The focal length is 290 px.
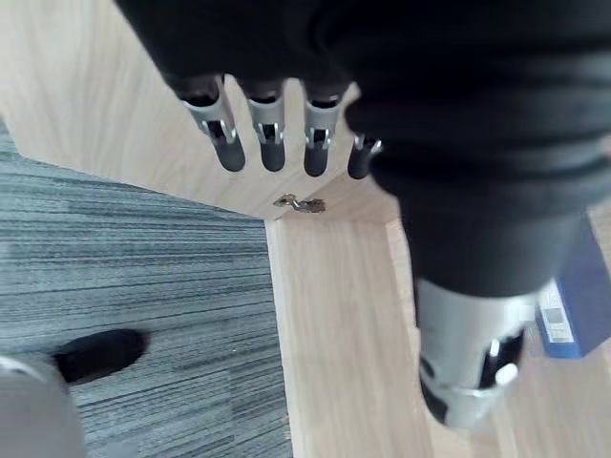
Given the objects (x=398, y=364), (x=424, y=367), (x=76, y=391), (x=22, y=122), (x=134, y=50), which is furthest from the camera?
(x=398, y=364)

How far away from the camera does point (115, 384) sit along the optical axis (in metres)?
0.47

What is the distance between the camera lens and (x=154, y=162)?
436 millimetres

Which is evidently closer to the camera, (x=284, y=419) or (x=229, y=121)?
(x=229, y=121)

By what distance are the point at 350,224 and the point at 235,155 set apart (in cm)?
61.9

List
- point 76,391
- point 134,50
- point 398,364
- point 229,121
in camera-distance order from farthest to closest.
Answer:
point 398,364, point 76,391, point 134,50, point 229,121

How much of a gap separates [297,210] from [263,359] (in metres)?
0.32

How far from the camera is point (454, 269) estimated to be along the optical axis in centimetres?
4.3

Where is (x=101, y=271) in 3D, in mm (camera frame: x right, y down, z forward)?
(-364, 60, 498)

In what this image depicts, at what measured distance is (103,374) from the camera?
448 millimetres

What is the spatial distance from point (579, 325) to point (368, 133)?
433 millimetres

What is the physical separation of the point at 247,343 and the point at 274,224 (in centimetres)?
26.2

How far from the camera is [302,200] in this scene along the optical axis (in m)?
0.56

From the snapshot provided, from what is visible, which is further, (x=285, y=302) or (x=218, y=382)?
(x=285, y=302)

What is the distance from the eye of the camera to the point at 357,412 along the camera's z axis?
63.3 centimetres

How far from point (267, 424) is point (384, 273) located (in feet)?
1.46

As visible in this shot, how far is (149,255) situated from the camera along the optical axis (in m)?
0.54

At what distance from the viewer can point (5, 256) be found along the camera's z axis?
43.7 cm

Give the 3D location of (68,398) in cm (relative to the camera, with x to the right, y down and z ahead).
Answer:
(-19.2, 12.8, 22.5)

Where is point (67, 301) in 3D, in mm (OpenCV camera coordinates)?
(-395, 104, 464)

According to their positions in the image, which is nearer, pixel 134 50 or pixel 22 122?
pixel 134 50

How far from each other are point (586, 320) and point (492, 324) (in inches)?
17.63

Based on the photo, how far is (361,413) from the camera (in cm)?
63.7
